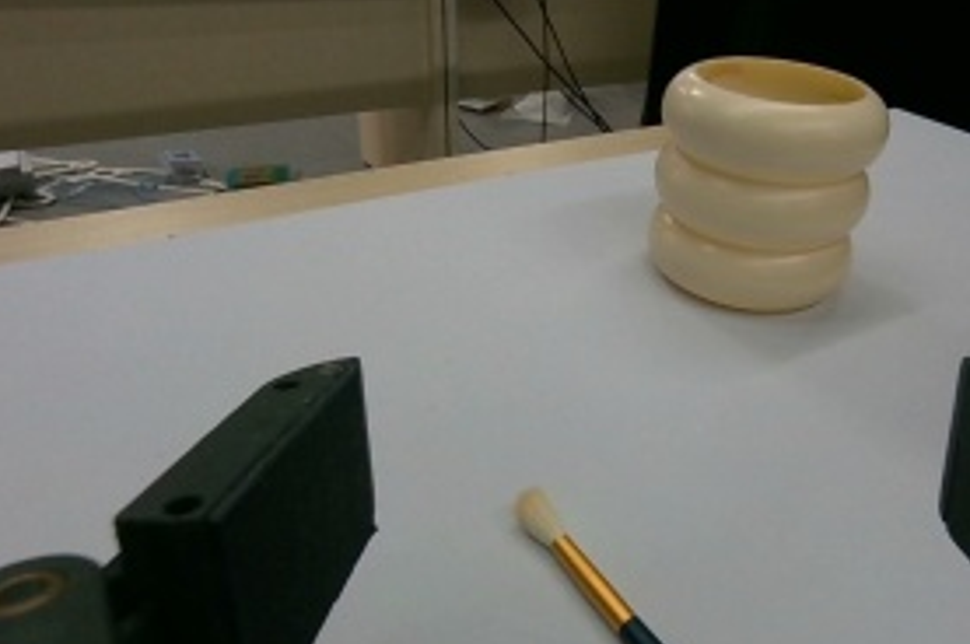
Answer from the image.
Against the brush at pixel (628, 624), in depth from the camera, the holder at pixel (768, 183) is farther.
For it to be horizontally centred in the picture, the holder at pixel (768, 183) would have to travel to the left.
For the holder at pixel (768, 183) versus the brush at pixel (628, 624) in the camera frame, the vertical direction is up.
